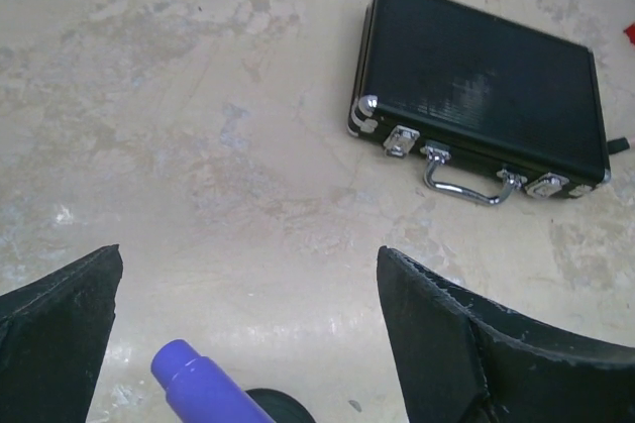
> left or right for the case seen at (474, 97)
Right.
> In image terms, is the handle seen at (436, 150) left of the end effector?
No.
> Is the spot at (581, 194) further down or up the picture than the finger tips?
Up.
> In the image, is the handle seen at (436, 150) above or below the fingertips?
Above.
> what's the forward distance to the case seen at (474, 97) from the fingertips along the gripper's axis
31.4cm.
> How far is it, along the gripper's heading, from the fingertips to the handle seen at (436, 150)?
26.6cm.
